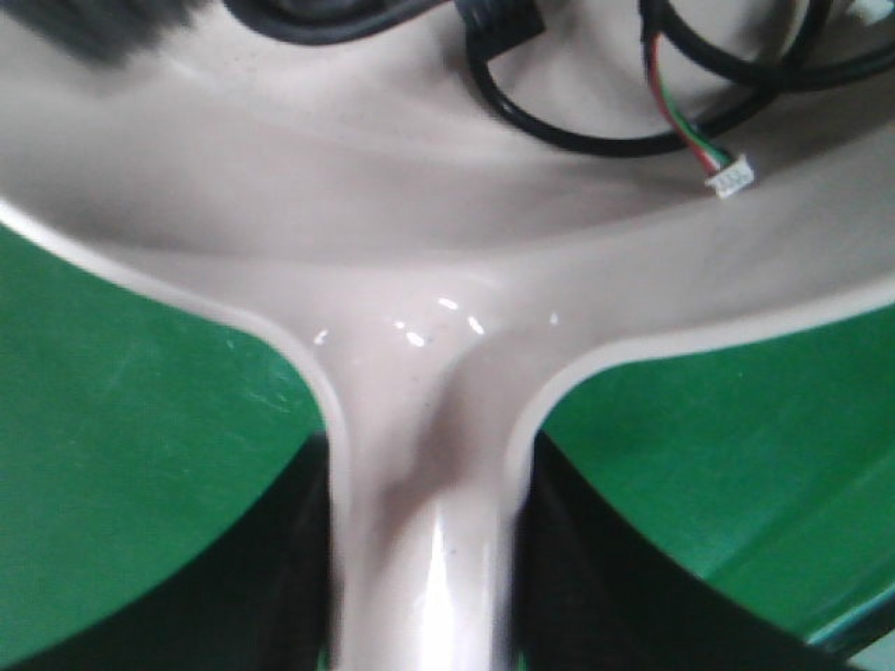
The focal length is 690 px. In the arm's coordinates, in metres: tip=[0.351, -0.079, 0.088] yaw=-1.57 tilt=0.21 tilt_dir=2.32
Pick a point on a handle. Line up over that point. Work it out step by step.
Handle: at (428, 531)
Spot straight below the gripper: (430, 475)
Gap right in the picture: about 0.003 m
Gap up in the picture: about 0.012 m (measured parallel to the ground, though from here the point appears below the landing spot)
Picture right, in the arm's axes = (cos(yaw), sin(yaw)) = (cos(-1.57), sin(-1.57)) = (0.001, -1.000)
Picture up, in the arm's axes = (-sin(yaw), cos(yaw)) = (1.000, 0.001)
Move = gap right * picture right + gap up * picture up = 0.003 * (0.001, -1.000) + 0.012 * (1.000, 0.001) = (0.012, -0.003) m
New position = tip + move = (0.351, -0.079) + (0.012, -0.003) = (0.363, -0.082) m
Length of the move = sqrt(0.012^2 + (-0.003)^2) = 0.012 m
Already lined up (within 0.02 m)? 0.012 < 0.02, so yes
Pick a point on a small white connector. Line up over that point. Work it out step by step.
Small white connector: at (729, 176)
Spot straight below the gripper: (430, 475)
Gap right in the picture: about 0.046 m
Gap up in the picture: about 0.047 m
Picture right, in the arm's axes = (cos(yaw), sin(yaw)) = (cos(-1.57), sin(-1.57)) = (0.001, -1.000)
Picture up, in the arm's axes = (-sin(yaw), cos(yaw)) = (1.000, 0.001)
Move = gap right * picture right + gap up * picture up = 0.046 * (0.001, -1.000) + 0.047 * (1.000, 0.001) = (0.047, -0.046) m
New position = tip + move = (0.351, -0.079) + (0.047, -0.046) = (0.398, -0.125) m
Length of the move = sqrt(0.047^2 + (-0.046)^2) = 0.066 m
Already lined up (within 0.02 m)? 0.066 >= 0.02, so no
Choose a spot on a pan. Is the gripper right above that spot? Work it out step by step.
Pan: at (350, 183)
Spot straight below the gripper: (430, 475)
Gap right in the picture: about -0.023 m
Gap up in the picture: about 0.037 m
Picture right, in the arm's axes = (cos(yaw), sin(yaw)) = (cos(-1.57), sin(-1.57)) = (0.001, -1.000)
Picture up, in the arm's axes = (-sin(yaw), cos(yaw)) = (1.000, 0.001)
Move = gap right * picture right + gap up * picture up = -0.023 * (0.001, -1.000) + 0.037 * (1.000, 0.001) = (0.037, 0.023) m
New position = tip + move = (0.351, -0.079) + (0.037, 0.023) = (0.388, -0.056) m
Length of the move = sqrt(0.037^2 + 0.023^2) = 0.044 m
Lined up (within 0.02 m)? 0.044 >= 0.02, so no
